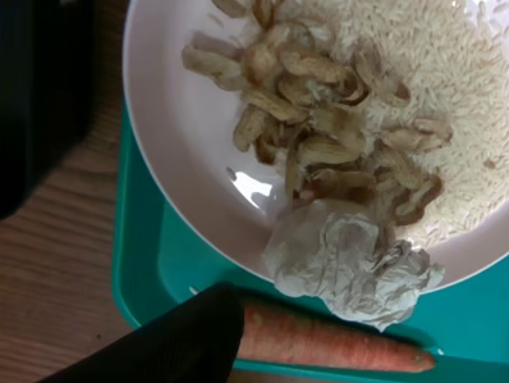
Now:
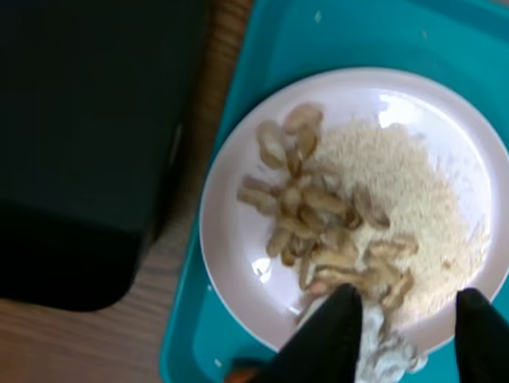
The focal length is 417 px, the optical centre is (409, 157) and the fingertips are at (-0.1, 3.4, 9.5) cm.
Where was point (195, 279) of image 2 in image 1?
[141, 185]
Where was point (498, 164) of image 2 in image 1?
out of view
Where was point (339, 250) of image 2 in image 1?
[337, 138]
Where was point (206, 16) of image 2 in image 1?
out of view
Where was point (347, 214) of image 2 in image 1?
[346, 83]
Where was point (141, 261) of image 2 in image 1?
[54, 162]
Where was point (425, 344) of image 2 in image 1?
[460, 269]
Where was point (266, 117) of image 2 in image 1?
out of view
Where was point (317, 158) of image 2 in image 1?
out of view
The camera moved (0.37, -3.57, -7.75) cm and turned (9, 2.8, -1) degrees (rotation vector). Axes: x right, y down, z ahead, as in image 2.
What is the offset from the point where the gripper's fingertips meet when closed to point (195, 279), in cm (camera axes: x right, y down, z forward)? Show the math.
In image 1: (141, 185)
Lens distortion: small
Without the rotation = (141, 185) rotated by (-9, -2.8, 1) degrees = (104, 249)
Shift in x = 104 - 195 = -91 px
Pixels from centre = 104 - 409 = -305 px
Depth = (focal length · move right - pixels from centre · move ahead) / shift = (417 · 0.37 - (-305) · (-7.75)) / (-91) = (154.29 - 2363.75) / (-91) = -2209.46 / (-91) = 24.3 cm
Right of the camera ≈ -12.6 cm
Down from the camera ≈ 7.2 cm
From the fingertips = (right, down, depth) - fingertips = (-12.6, 7.2, 24.3) - (-0.1, 3.4, 9.5) = (-12.5, 3.8, 14.8) cm
Is that point where the fingertips would close? no
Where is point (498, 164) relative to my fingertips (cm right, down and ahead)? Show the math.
In image 1: out of view, so can't triangulate
Depth ≈ 25.2 cm
Right of the camera = (x - centre x) · depth / focal length = (498 - 409) · 25.2 / 417 = 5.4 cm
Down from the camera = (y - centre y) · depth / focal length = (164 - 157) · 25.2 / 417 = 0.4 cm
From the fingertips = (right, down, depth) - fingertips = (5.4, 0.4, 25.2) - (-0.1, 3.4, 9.5) = (5.5, -3.0, 15.7) cm
Is that point where the fingertips would close? no
